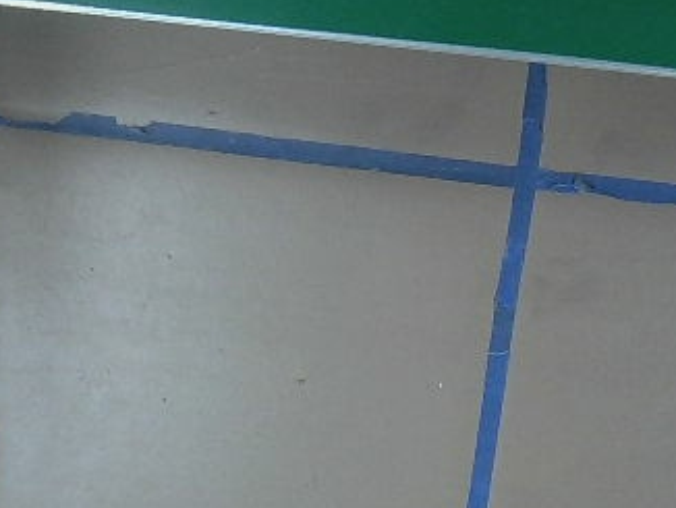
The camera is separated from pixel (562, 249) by 45.1 cm.
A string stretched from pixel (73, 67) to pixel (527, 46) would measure 21.2 cm.
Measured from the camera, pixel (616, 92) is 43.8 cm away.
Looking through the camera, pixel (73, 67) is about 45.8 cm away.
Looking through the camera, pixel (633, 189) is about 44.4 cm away.
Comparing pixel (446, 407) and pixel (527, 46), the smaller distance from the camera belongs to pixel (527, 46).
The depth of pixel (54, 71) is 45.9 cm.
